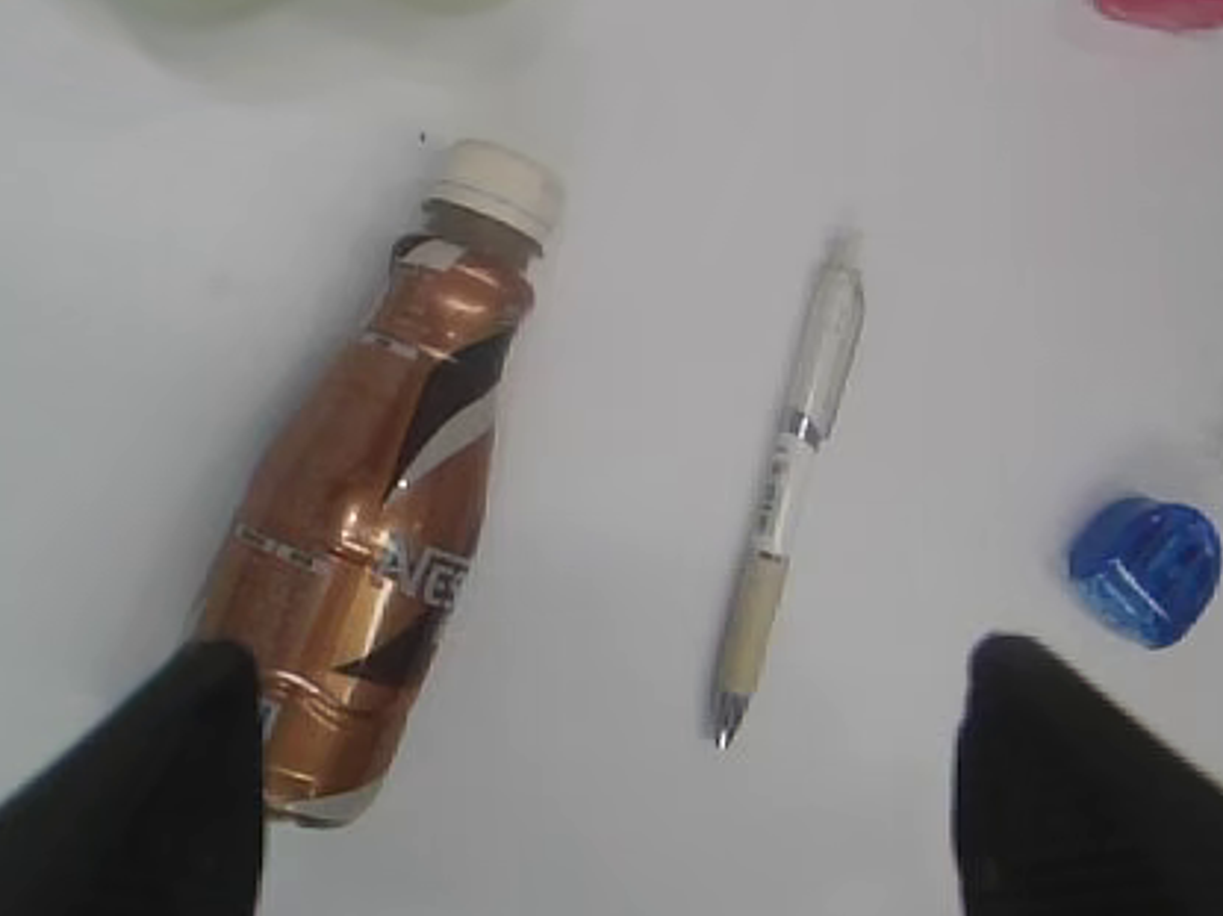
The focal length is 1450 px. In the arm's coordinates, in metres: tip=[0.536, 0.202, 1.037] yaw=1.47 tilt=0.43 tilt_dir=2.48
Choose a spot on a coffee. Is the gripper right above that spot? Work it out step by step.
Coffee: at (381, 543)
Spot straight below the gripper: (374, 495)
Error right in the picture ≈ 0.002 m
Error up in the picture ≈ -0.010 m
Picture right, in the arm's axes = (cos(yaw), sin(yaw)) = (cos(1.47), sin(1.47)) = (0.101, 0.995)
Picture up, in the arm's axes = (-sin(yaw), cos(yaw)) = (-0.995, 0.101)
Move = error right × picture right + error up × picture up = 0.002 × (0.101, 0.995) + (-0.010) × (-0.995, 0.101) = (0.010, 0.001) m
New position = tip + move = (0.536, 0.202) + (0.010, 0.001) = (0.546, 0.203) m
Distance to move = √(0.010² + 0.001²) = 0.010 m
Lined up (within 0.02 m)? 0.010 < 0.02, so yes
